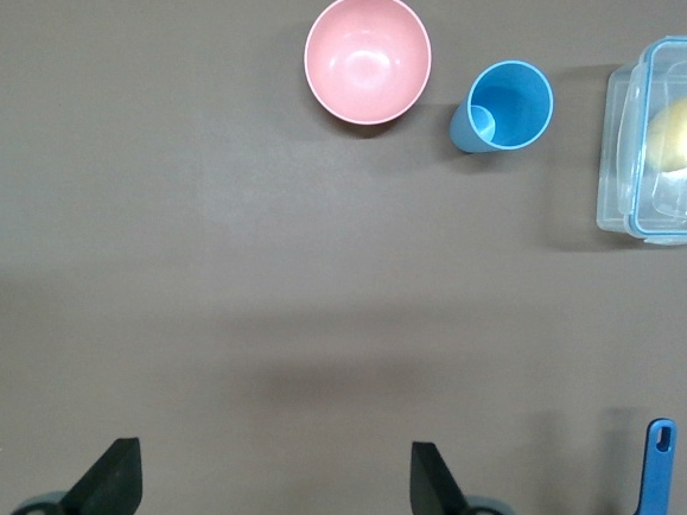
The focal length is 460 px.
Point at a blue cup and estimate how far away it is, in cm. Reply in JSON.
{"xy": [506, 109], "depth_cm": 50.7}
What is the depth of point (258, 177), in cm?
55.1
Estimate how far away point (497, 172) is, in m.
0.550
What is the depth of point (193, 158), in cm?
54.8
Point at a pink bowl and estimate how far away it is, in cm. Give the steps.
Pixel: (369, 48)
Edge pixels: (305, 61), (431, 61)
Size in the image = 431 - 305 = 126 px
True size ≈ 13.4 cm
Depth = focal length * true size / size in the image = 460 * 13.4 / 126 = 48.9 cm
